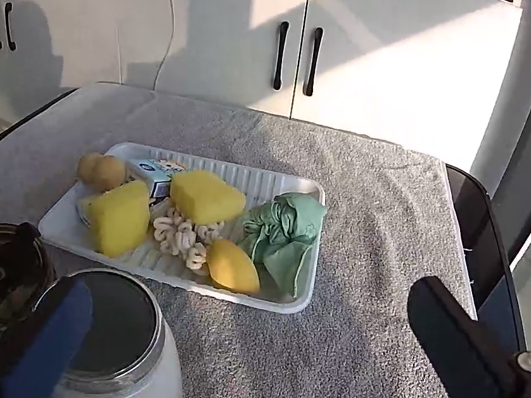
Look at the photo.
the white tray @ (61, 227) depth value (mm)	378
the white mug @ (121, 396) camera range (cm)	16.9
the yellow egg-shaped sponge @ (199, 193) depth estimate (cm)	37.8
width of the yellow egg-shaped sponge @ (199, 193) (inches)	3.0
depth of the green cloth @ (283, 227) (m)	0.362
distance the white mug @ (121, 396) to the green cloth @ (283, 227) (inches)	8.9
